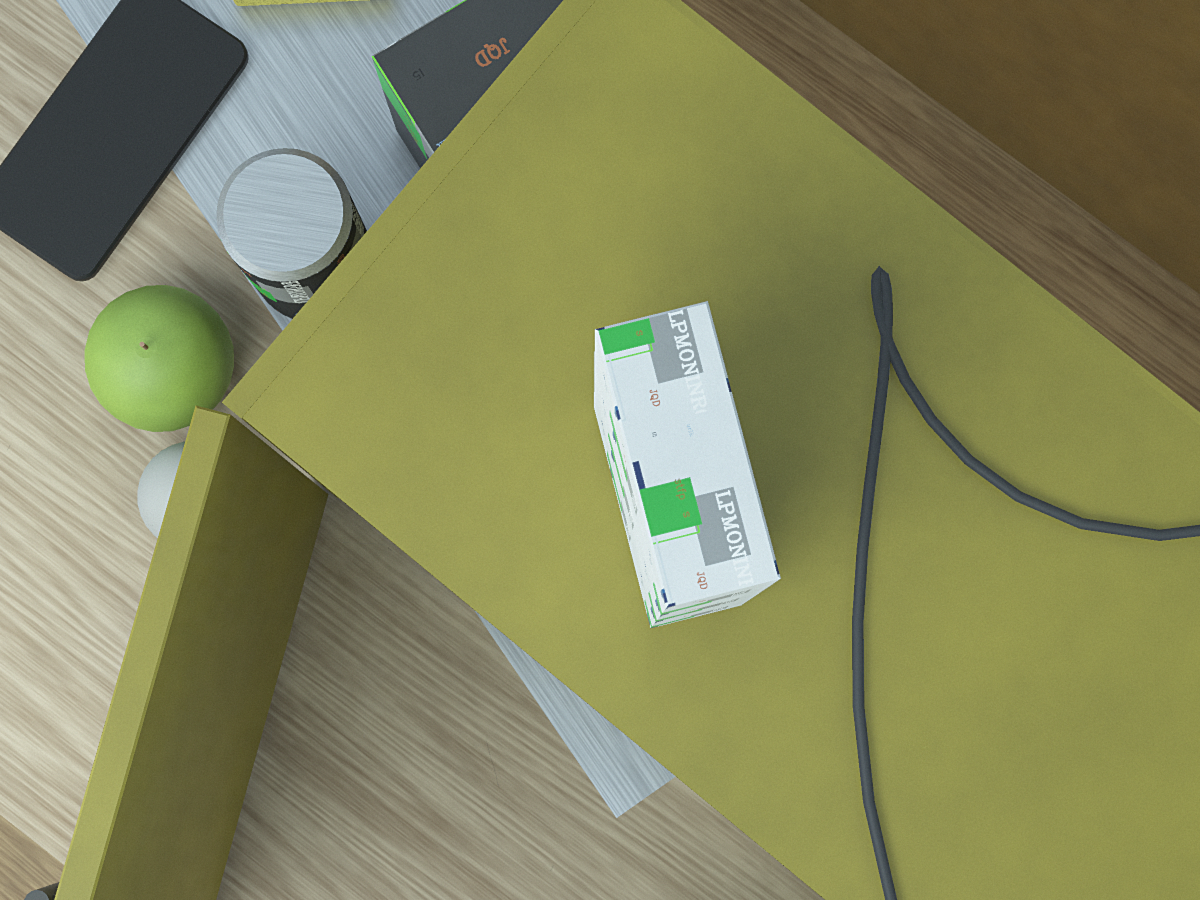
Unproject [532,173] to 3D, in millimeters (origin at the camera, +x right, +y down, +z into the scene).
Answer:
(-26, -108, 859)

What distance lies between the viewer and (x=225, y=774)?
41.93 inches

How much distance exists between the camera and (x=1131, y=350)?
2033mm

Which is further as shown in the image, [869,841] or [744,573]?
[869,841]

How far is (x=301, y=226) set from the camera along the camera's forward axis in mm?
1062

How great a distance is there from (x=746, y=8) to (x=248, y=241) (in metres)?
1.100

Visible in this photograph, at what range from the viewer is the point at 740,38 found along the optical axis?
6.778 ft

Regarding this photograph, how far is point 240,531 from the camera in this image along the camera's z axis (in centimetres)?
93.5

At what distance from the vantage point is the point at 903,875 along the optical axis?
828 mm

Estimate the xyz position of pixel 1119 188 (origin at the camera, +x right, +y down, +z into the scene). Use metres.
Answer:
(0.459, -0.231, 1.942)

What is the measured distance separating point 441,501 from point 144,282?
402mm

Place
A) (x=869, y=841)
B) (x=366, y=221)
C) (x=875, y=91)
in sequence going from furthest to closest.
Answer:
(x=875, y=91) → (x=366, y=221) → (x=869, y=841)

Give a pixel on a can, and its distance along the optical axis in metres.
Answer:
(287, 224), 1.062 metres

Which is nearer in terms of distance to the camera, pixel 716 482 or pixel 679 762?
pixel 716 482

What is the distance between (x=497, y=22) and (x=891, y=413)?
0.326 metres

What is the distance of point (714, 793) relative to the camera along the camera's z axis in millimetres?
832

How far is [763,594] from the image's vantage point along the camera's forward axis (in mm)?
840

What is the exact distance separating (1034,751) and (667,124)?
28.0 centimetres
